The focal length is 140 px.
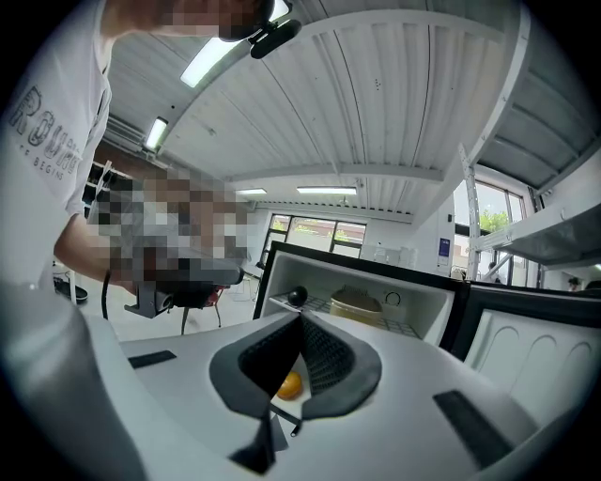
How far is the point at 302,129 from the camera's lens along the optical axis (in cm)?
171.1

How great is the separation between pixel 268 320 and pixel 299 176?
2807 mm

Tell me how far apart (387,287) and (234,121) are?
2.69 meters

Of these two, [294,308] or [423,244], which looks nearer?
[294,308]

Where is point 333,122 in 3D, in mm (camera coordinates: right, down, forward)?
(408, -1489, 1478)

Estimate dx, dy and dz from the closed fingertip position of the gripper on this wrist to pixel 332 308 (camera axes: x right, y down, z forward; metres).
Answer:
(0.072, 0.090, 0.168)

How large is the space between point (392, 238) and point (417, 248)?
2.285 ft

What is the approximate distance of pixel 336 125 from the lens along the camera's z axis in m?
1.51

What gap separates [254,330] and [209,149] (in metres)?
3.62

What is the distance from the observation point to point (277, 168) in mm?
2824

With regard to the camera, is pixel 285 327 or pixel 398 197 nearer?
pixel 285 327

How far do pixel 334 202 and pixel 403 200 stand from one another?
1789mm

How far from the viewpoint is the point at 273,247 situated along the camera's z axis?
0.34m

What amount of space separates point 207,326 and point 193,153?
3.58 m

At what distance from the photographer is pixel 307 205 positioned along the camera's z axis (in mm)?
4535

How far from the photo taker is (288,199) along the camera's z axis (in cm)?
446.7

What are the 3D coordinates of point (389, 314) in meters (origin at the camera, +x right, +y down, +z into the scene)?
(0.268, 0.228, 0.365)

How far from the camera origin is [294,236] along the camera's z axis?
455.5cm

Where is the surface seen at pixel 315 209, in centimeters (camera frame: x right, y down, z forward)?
(41.8, -96.2, 436.4)

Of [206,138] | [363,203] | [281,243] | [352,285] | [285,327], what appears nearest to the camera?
[285,327]

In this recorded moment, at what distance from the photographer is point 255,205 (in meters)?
5.34

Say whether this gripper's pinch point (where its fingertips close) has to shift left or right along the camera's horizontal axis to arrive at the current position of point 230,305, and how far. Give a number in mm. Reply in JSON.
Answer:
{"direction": "left", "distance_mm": 1295}

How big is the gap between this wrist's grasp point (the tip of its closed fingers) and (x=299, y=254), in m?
0.20

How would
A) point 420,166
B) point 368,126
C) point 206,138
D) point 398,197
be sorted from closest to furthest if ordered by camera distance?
point 368,126
point 420,166
point 206,138
point 398,197

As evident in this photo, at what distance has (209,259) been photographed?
5.73 inches

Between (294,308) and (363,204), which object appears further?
(363,204)

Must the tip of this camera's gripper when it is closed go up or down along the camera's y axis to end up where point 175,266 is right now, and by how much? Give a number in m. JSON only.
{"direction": "up", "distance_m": 0.024}
